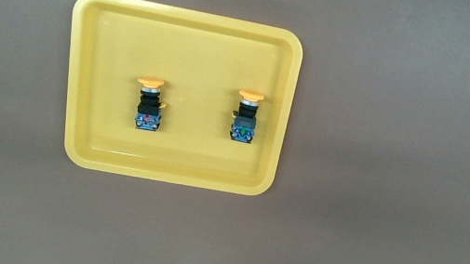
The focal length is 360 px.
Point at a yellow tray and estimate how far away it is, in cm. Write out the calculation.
Location: (208, 56)
Edges: (68, 75), (287, 118)
Span in pixels = √((287 - 68)² + (118 - 75)²) = 223 px
Real span ≈ 33.5 cm
Depth = focal length · real span / span in pixels = 360 · 33.5 / 223 = 54.1 cm
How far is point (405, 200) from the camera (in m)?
0.631
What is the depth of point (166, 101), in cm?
57.0
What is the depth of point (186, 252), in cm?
64.8
